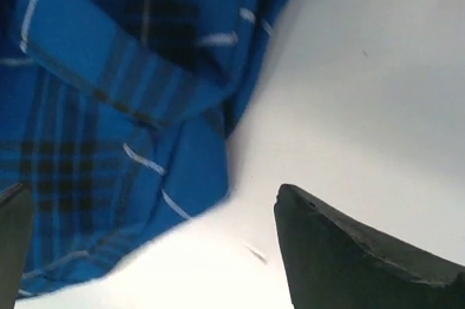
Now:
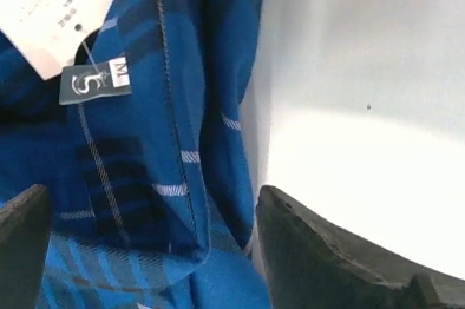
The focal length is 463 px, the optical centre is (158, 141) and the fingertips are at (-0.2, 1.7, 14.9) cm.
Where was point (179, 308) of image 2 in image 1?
[157, 160]
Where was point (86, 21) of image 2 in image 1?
out of view
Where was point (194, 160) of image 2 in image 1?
[249, 19]
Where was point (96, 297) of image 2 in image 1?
[94, 124]
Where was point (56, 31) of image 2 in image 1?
out of view
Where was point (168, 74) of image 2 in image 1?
out of view
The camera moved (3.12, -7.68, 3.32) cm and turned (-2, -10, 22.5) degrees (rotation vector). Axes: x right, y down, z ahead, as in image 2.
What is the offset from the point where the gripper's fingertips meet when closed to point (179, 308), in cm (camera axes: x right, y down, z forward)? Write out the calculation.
Match in image 1: (157, 160)
Lens distortion: small
With the camera's turn undone = (157, 160) rotated by (2, 10, -22.5) degrees = (241, 127)
Parallax in y = 127 - 308 = -181 px
Pixels from centre = 127 - 141 = -14 px
Depth = (focal length × move down - pixels from centre × move ahead) / parallax = (463 × (-7.68) - (-14) × 3.32) / (-181) = (-3555.84 - (-46.48)) / (-181) = -3509.36 / (-181) = 19.4 cm
Right of the camera = (x - centre x) × depth / focal length = (179 - 158) × 19.4 / 463 = 0.9 cm
Down from the camera = (y - centre y) × depth / focal length = (308 - 141) × 19.4 / 463 = 7.0 cm
Offset = (right, down, depth) - fingertips = (0.9, 7.0, 19.4) - (-0.2, 1.7, 14.9) = (1.1, 5.3, 4.5) cm
Would the fingertips close on that exact spot? no
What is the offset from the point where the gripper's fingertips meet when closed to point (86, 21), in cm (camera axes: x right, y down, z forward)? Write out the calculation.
Match in image 1: out of view, so can't triangulate
Depth ≈ 18.4 cm
Right of the camera = (x - centre x) × depth / focal length = (86 - 158) × 18.4 / 463 = -2.9 cm
Down from the camera = (y - centre y) × depth / focal length = (21 - 141) × 18.4 / 463 = -4.8 cm
Offset = (right, down, depth) - fingertips = (-2.9, -4.8, 18.4) - (-0.2, 1.7, 14.9) = (-2.7, -6.5, 3.5) cm
Would the fingertips close on that exact spot? no
